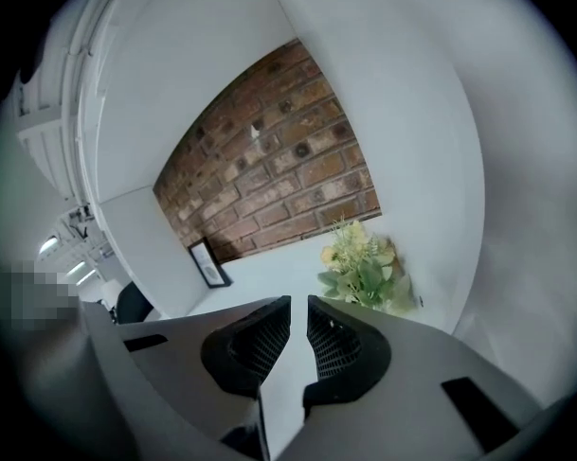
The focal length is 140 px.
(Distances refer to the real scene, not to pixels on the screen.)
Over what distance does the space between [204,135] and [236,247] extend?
410 mm

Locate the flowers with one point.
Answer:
(362, 272)

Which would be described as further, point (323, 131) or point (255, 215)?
point (255, 215)

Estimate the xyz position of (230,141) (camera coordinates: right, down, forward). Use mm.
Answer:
(-169, -255, 360)

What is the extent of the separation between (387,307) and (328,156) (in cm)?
32.2

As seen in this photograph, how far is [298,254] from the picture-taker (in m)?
0.36

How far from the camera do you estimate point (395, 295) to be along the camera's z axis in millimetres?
169

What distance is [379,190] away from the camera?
21.8cm

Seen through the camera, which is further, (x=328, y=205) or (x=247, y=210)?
(x=247, y=210)

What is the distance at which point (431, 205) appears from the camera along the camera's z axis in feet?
0.24

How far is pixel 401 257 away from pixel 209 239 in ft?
2.14

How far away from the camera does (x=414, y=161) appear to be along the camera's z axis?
3.02 inches

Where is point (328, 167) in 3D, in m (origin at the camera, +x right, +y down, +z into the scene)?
(0.093, -0.151, 0.315)

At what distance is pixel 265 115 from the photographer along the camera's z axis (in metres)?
0.30

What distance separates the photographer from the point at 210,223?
1.765 ft

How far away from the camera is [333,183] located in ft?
1.08

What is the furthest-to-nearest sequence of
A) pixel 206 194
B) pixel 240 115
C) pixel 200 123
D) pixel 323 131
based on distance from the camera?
pixel 206 194 > pixel 200 123 > pixel 240 115 > pixel 323 131

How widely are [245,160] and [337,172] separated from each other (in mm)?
253
